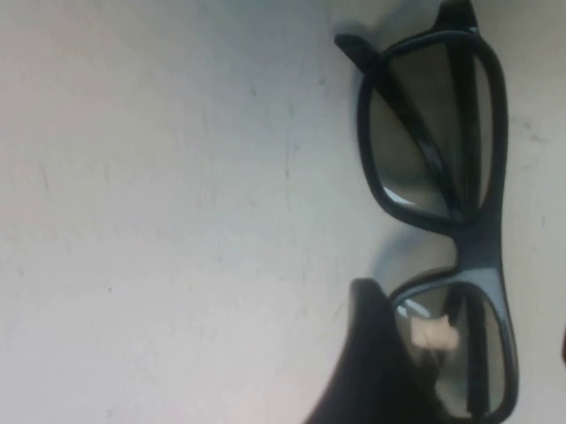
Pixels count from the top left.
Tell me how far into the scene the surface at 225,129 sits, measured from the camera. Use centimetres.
around 17.3 centimetres
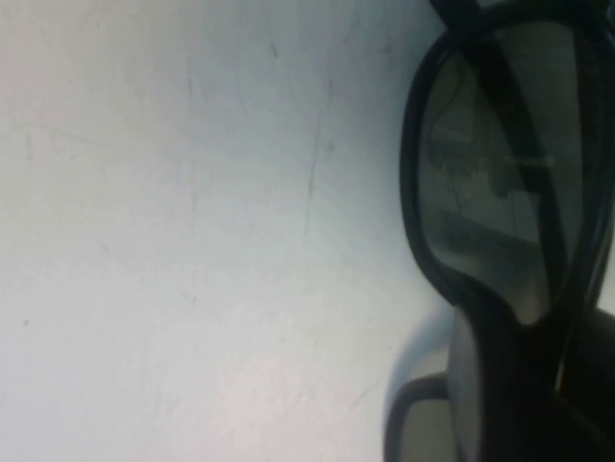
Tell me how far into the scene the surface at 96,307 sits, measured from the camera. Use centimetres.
around 12.7 centimetres
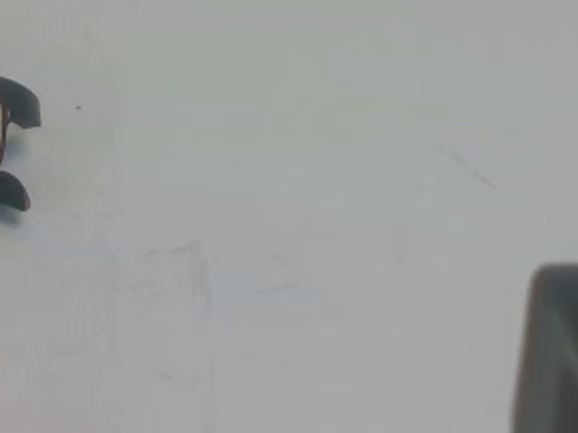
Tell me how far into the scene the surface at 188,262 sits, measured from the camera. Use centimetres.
around 30.6 centimetres
